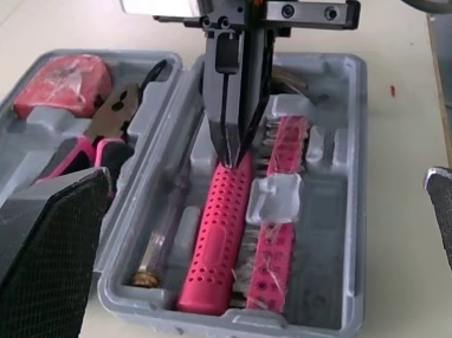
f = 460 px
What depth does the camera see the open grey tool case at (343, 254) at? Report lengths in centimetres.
Roughly 22.5 centimetres from the viewpoint.
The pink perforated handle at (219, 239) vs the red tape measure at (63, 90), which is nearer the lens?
the pink perforated handle
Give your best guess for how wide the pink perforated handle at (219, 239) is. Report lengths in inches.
0.9 inches or so.
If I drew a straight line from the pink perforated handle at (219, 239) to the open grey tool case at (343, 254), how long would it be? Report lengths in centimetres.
Estimated: 6.1 centimetres.
